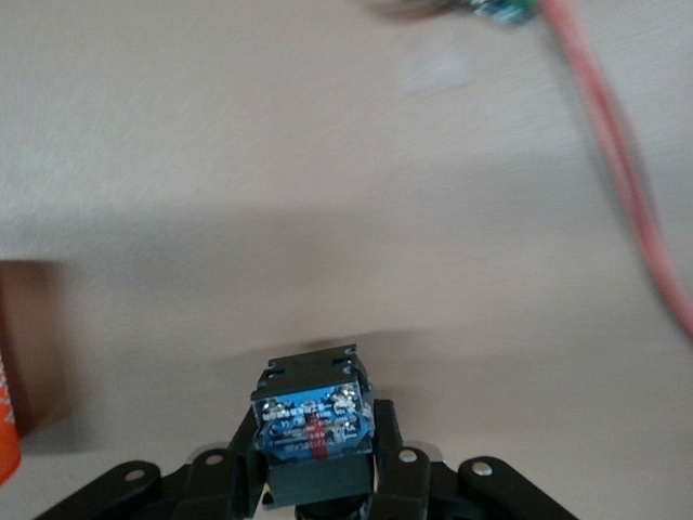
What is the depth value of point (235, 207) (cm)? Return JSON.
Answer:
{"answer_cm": 15.4}
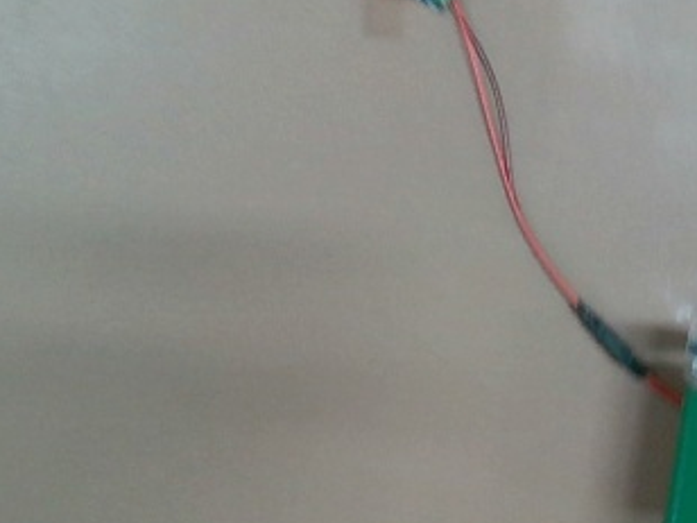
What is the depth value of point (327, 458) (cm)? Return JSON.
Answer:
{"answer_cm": 54.5}
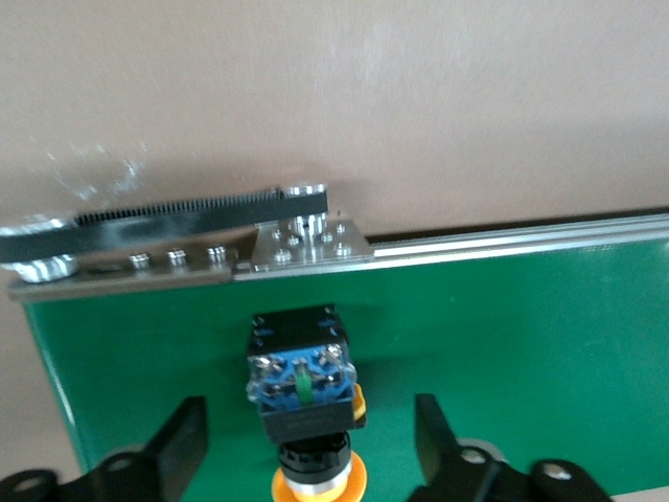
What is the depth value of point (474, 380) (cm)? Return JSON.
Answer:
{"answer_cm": 18.3}
